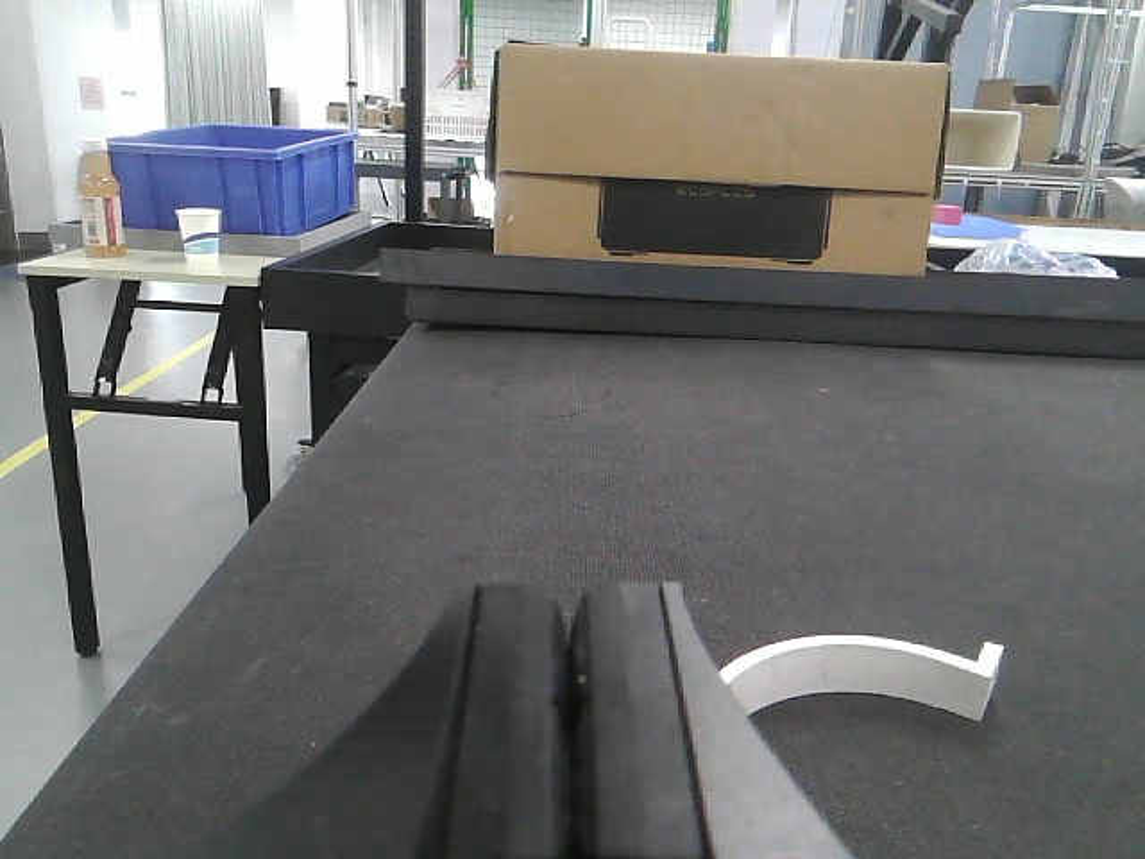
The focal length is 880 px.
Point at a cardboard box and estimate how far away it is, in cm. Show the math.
Position in the image: (698, 160)
Edges: (495, 149), (938, 170)
Span in pixels = sqrt((938 - 495)^2 + (170 - 149)^2) = 443 px
Real span: about 45.7 cm
Distance from the camera = focal length * real span / span in pixels = 880 * 45.7 / 443 = 90.8 cm
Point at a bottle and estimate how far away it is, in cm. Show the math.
Position in the image: (101, 206)
Edges: (93, 139), (106, 257)
Span in pixels = sqrt((106 - 93)^2 + (257 - 139)^2) = 119 px
Real span: about 18.7 cm
Distance from the camera = focal length * real span / span in pixels = 880 * 18.7 / 119 = 138.3 cm
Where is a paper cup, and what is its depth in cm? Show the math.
Position in the image: (197, 222)
Edges: (198, 208), (198, 262)
Span in pixels = 262 - 208 = 54 px
Real span: about 8.5 cm
Distance from the camera = focal length * real span / span in pixels = 880 * 8.5 / 54 = 138.5 cm
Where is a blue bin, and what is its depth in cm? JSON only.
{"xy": [276, 179], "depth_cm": 149.0}
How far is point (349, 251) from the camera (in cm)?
165.2
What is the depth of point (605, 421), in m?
0.688
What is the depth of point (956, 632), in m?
0.423
